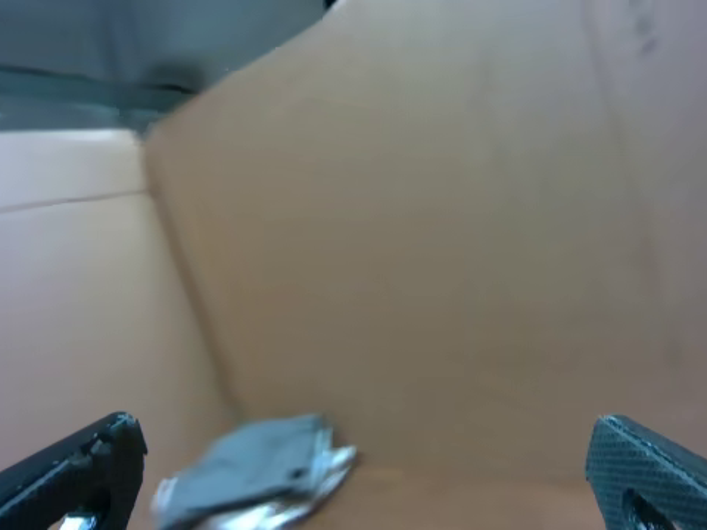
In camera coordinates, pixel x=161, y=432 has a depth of 1.024 metres.
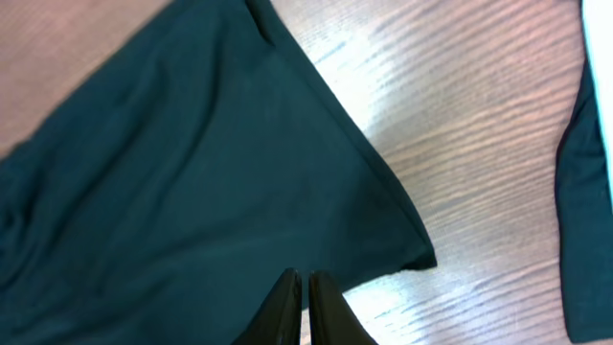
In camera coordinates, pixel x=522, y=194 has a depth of 0.299 metres.
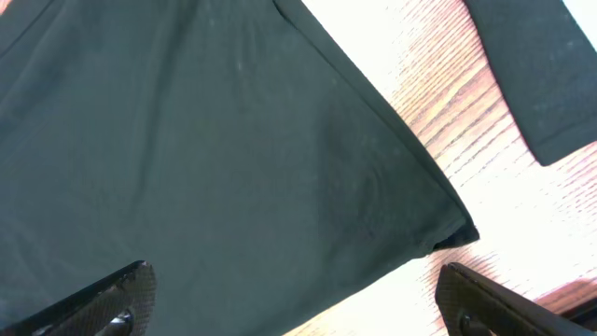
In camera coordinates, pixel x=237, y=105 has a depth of 0.259 metres.
